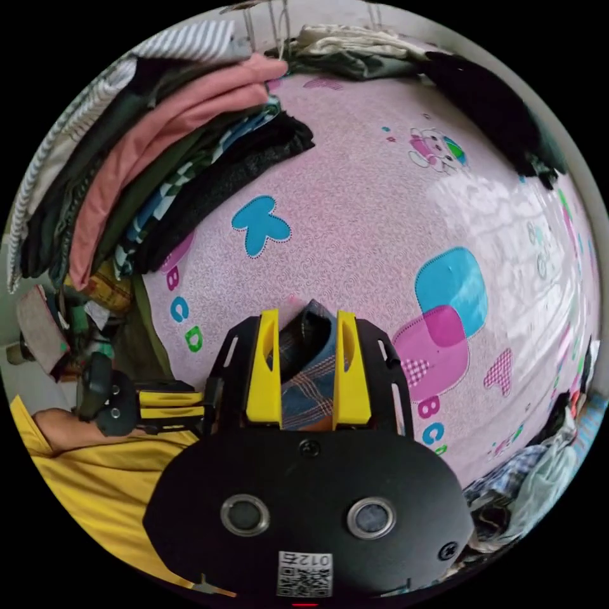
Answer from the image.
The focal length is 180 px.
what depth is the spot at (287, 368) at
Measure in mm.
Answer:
208 mm
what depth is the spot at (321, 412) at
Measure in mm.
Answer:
203 mm
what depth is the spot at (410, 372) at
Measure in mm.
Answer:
191 mm
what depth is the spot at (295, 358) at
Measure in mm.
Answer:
208 mm
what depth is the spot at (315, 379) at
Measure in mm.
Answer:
197 mm
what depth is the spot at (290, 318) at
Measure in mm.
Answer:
216 mm
